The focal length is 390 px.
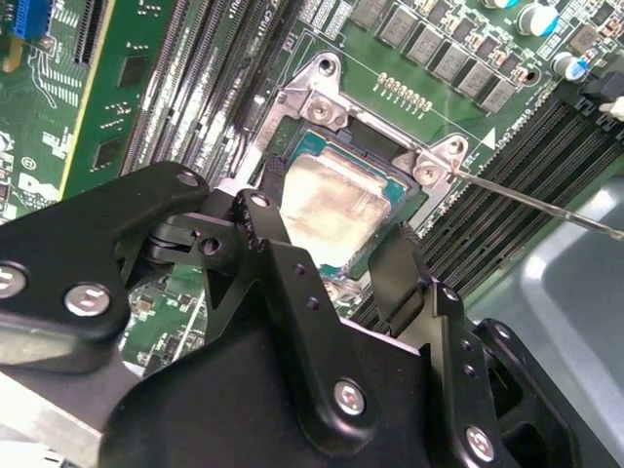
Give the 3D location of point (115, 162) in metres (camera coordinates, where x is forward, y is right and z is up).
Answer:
(0.137, -0.069, 0.025)

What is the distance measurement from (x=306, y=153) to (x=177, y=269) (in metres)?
0.084

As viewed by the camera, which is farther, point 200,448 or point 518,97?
point 518,97

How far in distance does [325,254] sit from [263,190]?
0.047 metres

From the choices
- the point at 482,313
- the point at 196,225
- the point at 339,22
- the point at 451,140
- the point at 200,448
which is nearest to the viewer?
the point at 200,448

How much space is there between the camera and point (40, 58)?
0.128 meters

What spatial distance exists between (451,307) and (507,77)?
0.261 feet

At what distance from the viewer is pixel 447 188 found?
0.497 feet

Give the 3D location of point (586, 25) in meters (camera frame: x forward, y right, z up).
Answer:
(0.119, 0.086, 0.064)

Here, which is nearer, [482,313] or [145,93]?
[145,93]

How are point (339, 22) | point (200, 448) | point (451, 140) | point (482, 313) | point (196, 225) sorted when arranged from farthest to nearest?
point (482, 313)
point (451, 140)
point (339, 22)
point (196, 225)
point (200, 448)

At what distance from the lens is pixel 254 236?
0.316ft

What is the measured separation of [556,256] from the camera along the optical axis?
164 mm

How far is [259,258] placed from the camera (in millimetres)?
91

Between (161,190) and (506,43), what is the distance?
0.378ft

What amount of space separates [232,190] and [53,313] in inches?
2.85

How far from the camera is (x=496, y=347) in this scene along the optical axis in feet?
0.345

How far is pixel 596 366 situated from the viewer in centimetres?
13.1

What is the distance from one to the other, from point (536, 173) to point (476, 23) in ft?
0.201

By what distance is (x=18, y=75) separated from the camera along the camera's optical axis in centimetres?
13.0

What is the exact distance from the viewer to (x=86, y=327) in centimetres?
5.5

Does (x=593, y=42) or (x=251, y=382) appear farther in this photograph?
(x=593, y=42)

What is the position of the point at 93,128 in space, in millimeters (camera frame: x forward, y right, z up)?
(112, -63, 30)
